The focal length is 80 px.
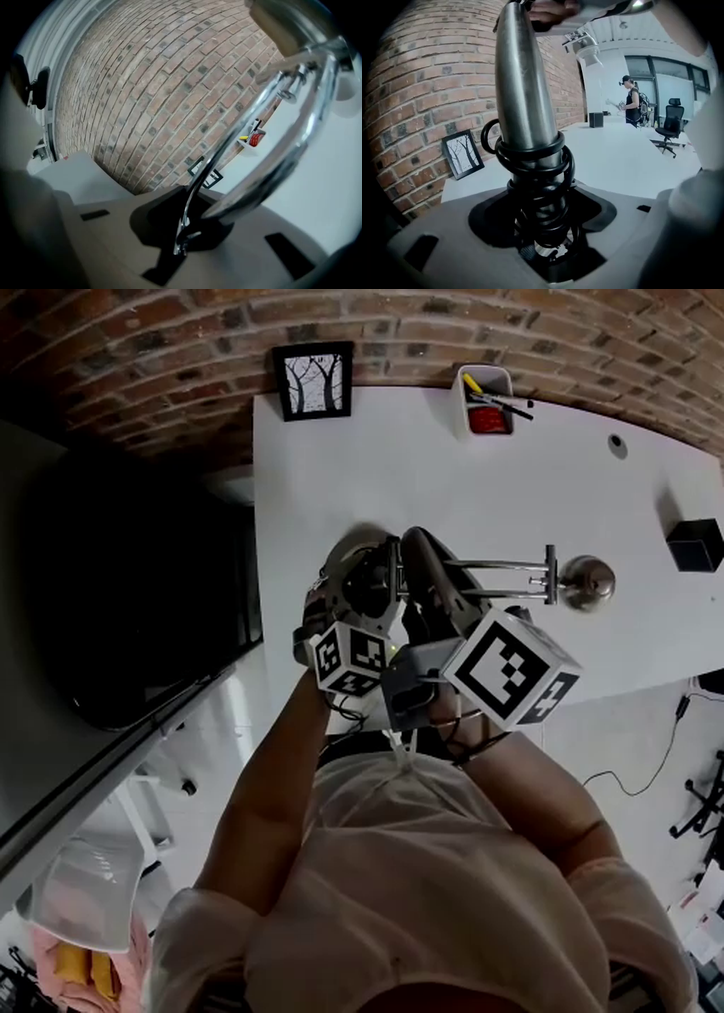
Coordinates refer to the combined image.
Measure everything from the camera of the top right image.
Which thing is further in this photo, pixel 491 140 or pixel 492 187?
pixel 491 140

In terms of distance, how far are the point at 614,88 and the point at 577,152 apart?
2.11 meters

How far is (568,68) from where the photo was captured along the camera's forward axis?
818mm

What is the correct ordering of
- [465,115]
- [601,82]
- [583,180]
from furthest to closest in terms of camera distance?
1. [601,82]
2. [465,115]
3. [583,180]

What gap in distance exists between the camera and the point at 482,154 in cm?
30.8

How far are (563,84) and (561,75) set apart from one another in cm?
9.6

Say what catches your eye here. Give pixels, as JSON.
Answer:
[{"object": "person", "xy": [633, 101]}, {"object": "office chair", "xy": [671, 126]}, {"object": "black coiled cord", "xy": [537, 170]}]

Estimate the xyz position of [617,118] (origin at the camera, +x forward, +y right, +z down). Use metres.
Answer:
(1.052, 1.155, -0.400)

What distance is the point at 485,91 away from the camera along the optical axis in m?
0.28

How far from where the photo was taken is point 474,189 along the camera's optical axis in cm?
16.8

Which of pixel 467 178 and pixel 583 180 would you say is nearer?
pixel 583 180

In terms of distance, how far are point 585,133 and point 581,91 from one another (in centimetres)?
117.3

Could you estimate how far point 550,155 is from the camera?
60 mm

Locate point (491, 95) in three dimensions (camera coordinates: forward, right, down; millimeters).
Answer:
(303, -221, -212)

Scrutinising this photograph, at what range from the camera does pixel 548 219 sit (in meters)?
0.07

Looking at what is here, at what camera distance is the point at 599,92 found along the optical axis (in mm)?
1196

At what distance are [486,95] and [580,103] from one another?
4.291 ft

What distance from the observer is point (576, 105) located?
104.8cm
